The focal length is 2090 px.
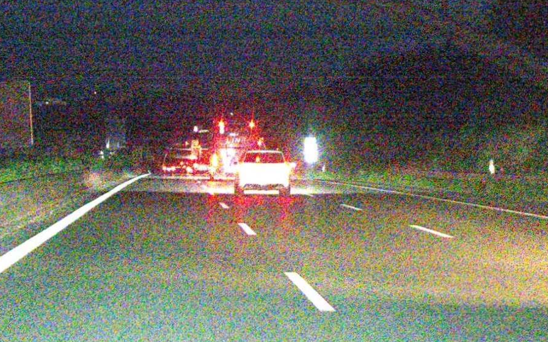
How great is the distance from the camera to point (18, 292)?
21.5 m

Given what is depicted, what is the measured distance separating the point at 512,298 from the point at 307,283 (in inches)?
109

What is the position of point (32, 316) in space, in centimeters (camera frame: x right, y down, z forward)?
(-215, 129, 1855)

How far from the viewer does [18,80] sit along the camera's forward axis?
214 feet

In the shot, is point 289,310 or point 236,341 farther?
point 289,310

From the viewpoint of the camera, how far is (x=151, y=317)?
60.7 feet

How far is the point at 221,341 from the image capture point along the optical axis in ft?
53.7

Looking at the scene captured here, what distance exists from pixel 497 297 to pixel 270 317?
3601 mm

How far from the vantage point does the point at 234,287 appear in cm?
2261

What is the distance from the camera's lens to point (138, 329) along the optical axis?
1720 centimetres

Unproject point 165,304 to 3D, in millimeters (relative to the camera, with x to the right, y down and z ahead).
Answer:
(-1035, 1262, 19884)

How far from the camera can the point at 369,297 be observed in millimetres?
21276

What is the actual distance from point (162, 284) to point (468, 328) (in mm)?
6018

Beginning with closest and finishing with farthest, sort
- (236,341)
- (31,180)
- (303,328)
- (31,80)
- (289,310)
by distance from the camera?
(236,341), (303,328), (289,310), (31,180), (31,80)

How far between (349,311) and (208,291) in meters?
2.83

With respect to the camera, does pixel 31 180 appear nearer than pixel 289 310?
No

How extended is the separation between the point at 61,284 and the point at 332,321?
526cm

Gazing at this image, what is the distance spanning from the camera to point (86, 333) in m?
16.9

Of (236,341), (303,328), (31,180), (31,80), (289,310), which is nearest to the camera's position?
(236,341)

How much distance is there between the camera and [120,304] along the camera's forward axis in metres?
19.7

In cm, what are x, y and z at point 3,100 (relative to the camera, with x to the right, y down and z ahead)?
(-844, -219, 6521)

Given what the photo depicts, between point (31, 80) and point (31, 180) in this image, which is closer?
point (31, 180)

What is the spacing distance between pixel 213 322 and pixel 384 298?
11.5 ft
